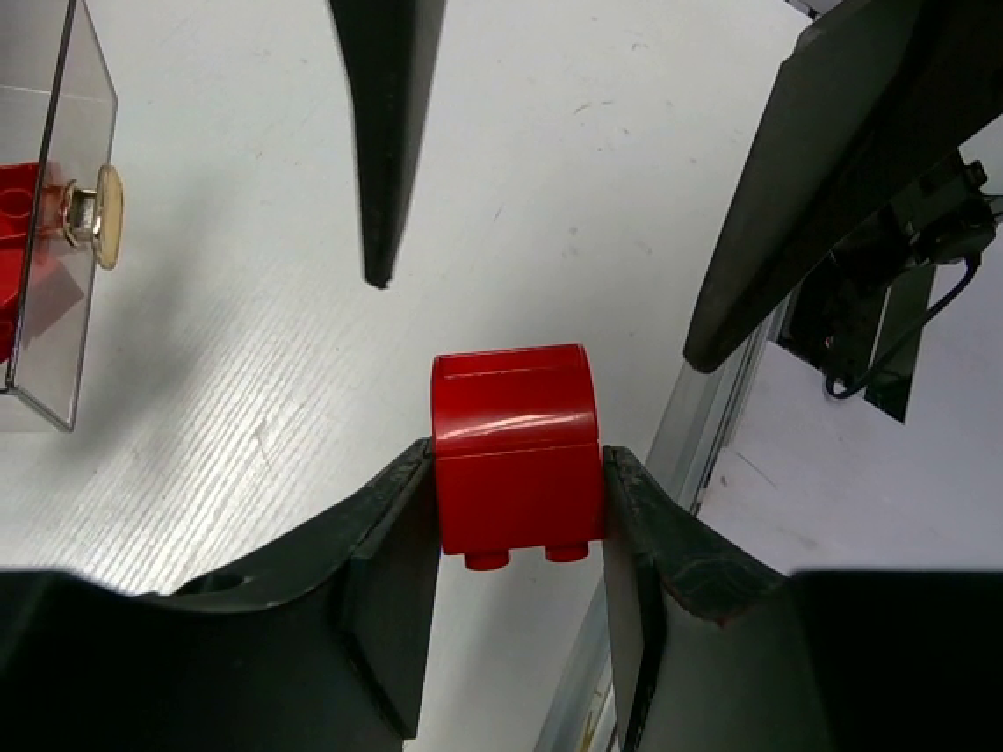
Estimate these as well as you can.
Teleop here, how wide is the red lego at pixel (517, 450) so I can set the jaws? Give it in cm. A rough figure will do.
Best guess: 3cm.
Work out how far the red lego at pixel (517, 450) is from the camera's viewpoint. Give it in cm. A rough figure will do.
Looks like 13cm.
